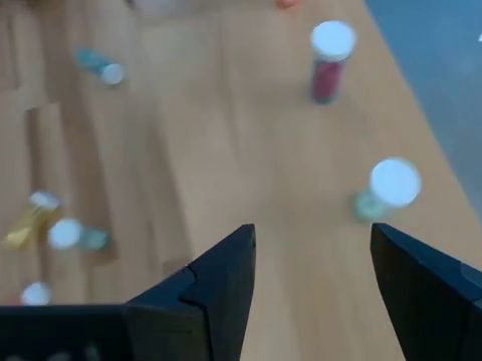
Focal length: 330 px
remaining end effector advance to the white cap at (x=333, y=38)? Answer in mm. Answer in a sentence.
Along the gripper's pointing direction, the white cap at (x=333, y=38) lies ahead of the fingertips by 126 millimetres.
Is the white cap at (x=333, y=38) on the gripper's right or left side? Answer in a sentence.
To center on the white cap at (x=333, y=38), the arm must translate right.
